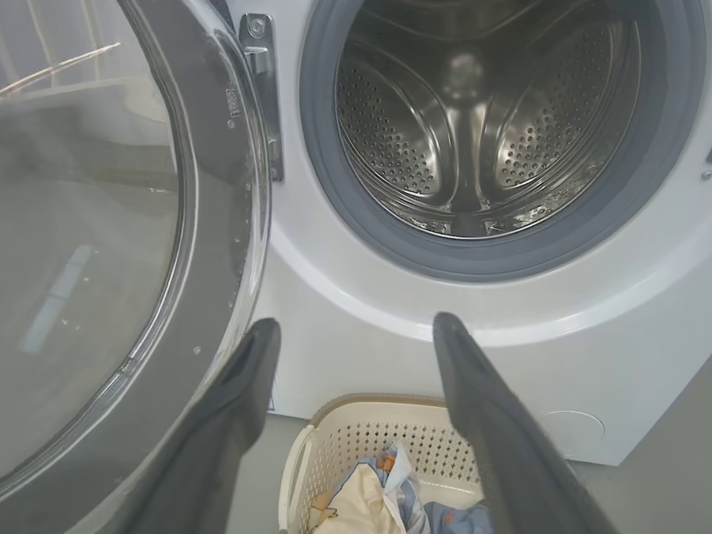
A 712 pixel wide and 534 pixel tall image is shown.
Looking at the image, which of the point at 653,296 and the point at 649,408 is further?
the point at 649,408

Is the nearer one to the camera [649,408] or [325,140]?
[325,140]

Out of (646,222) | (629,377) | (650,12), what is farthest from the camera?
(629,377)

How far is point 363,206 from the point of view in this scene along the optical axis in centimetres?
38.5

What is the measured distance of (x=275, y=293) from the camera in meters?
0.437

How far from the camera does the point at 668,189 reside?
327 millimetres

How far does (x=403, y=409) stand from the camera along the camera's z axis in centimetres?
48.1

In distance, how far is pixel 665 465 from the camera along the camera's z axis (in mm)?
541

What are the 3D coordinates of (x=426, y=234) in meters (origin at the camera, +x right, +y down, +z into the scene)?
(0.074, -0.034, 0.414)

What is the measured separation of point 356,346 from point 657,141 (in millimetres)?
351

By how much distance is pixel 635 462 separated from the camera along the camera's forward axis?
54.2cm

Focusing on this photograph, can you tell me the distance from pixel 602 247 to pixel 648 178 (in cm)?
7.4

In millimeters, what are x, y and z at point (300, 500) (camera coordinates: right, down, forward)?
(-53, 226, 386)

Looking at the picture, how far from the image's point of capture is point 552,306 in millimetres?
409

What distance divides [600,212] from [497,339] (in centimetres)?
16.9

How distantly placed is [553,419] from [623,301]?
188 millimetres

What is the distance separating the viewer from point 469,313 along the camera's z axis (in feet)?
1.422

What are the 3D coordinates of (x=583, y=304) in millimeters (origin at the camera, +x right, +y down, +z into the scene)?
(235, 39, 400)

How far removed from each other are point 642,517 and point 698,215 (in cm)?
39.8

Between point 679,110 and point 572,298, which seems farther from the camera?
point 572,298

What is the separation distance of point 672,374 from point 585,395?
0.303 feet

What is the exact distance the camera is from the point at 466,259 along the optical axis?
401mm

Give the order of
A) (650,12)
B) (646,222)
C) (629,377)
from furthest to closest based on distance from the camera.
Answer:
(629,377) → (646,222) → (650,12)
